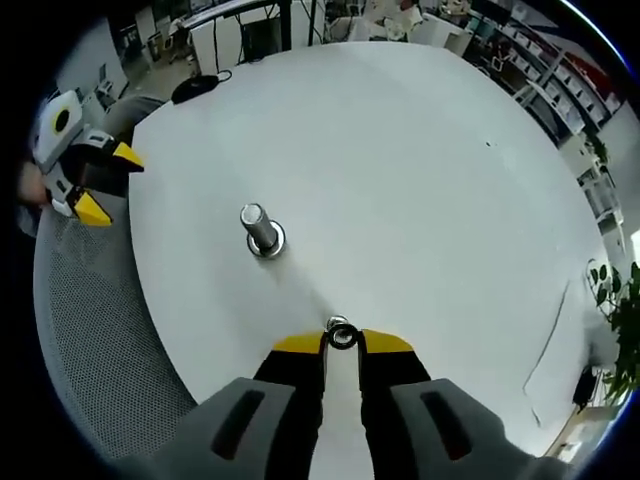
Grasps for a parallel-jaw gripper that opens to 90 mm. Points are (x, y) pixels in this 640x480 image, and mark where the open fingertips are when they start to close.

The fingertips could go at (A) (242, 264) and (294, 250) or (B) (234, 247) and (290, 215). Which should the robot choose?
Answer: B

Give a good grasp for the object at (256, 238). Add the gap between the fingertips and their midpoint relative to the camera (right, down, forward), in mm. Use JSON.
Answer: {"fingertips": [[242, 245], [283, 217]], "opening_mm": 41, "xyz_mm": [-58, -6, 167]}

